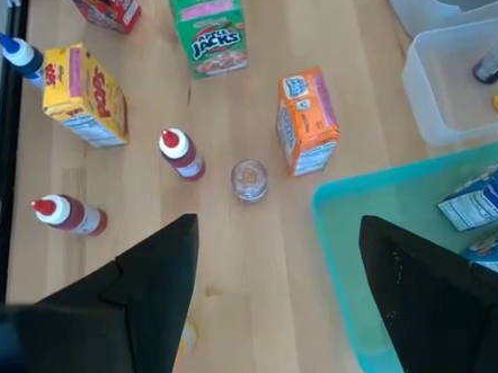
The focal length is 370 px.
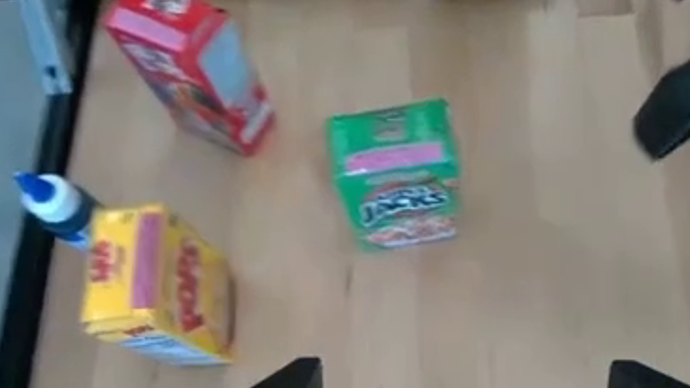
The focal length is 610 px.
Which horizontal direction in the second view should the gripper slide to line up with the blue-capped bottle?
left
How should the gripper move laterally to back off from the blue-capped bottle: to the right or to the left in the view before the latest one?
right
